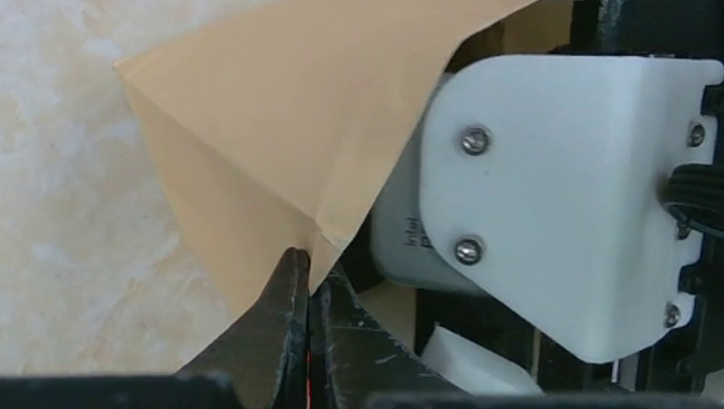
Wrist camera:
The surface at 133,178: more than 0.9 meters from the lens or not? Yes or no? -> No.
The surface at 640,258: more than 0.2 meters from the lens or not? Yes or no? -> No.
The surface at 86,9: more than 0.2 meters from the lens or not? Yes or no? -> Yes.
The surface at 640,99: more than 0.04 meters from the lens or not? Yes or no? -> Yes.
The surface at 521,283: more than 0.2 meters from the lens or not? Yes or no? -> No.
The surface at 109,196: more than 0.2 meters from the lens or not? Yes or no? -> Yes.
